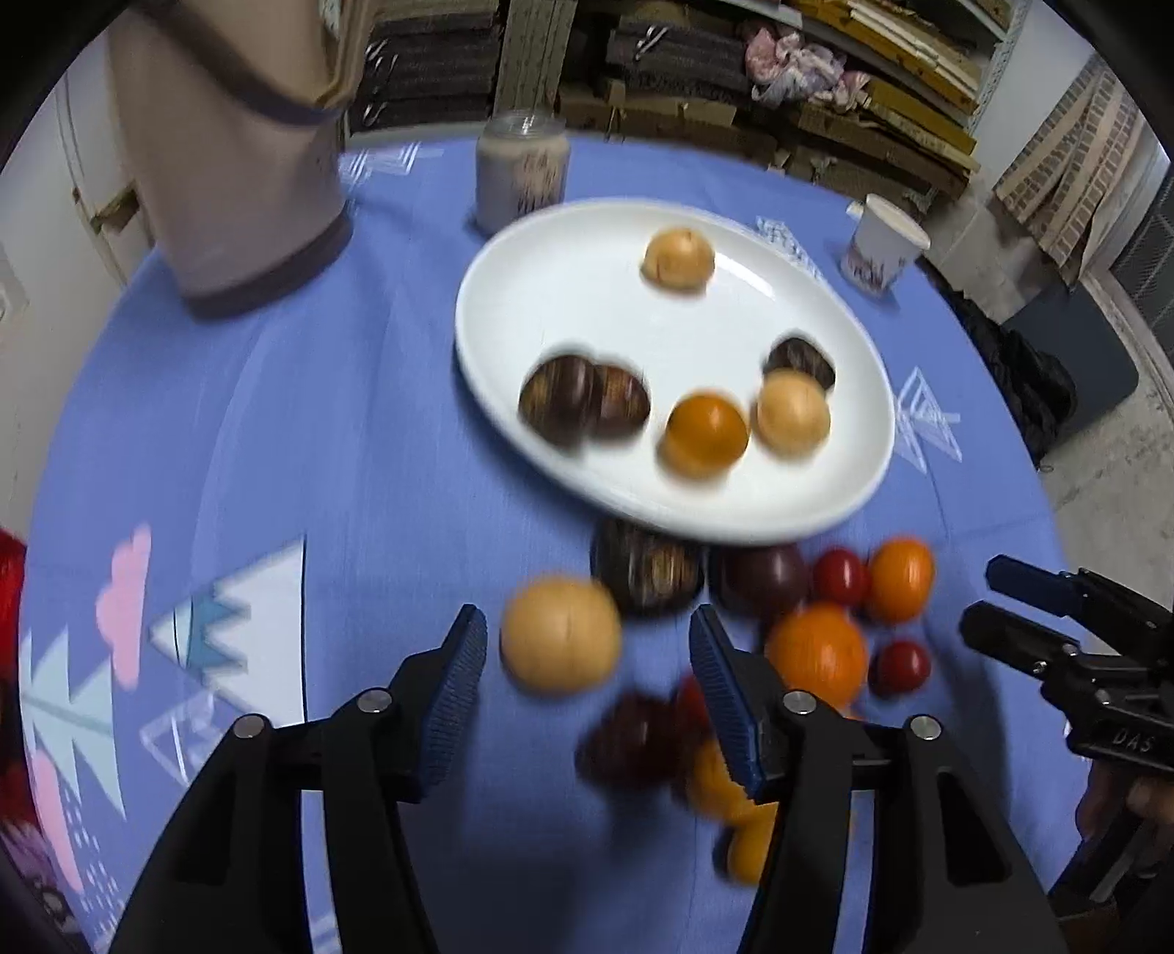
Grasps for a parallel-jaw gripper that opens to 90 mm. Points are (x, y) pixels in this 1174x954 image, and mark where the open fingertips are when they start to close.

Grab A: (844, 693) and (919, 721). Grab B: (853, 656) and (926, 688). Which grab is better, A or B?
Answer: B

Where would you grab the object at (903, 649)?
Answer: [[869, 646], [913, 695]]

